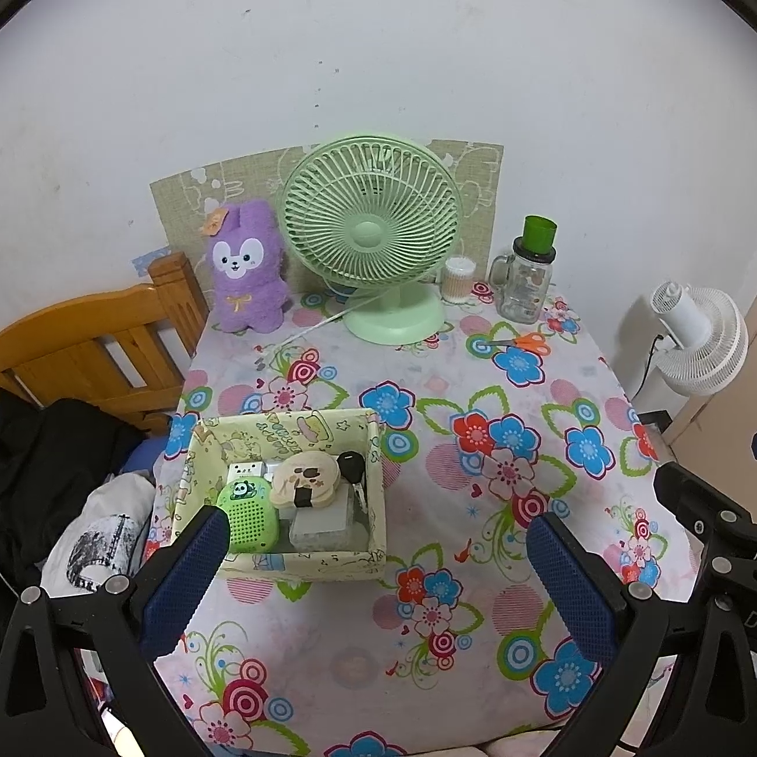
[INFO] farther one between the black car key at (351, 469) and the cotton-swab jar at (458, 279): the cotton-swab jar
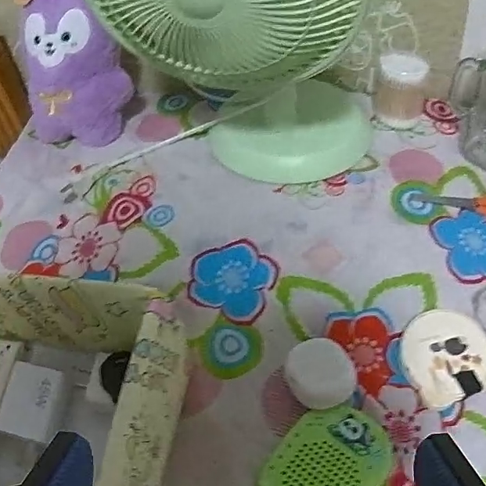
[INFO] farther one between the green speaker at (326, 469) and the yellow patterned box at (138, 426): the green speaker
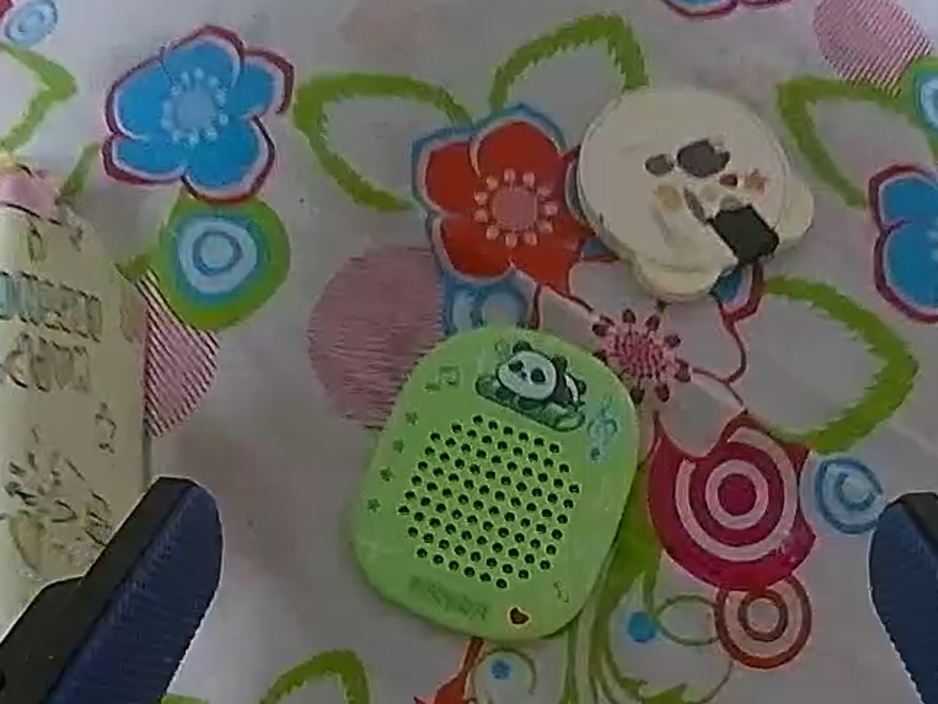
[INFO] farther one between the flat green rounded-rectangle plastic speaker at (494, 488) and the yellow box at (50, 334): the flat green rounded-rectangle plastic speaker
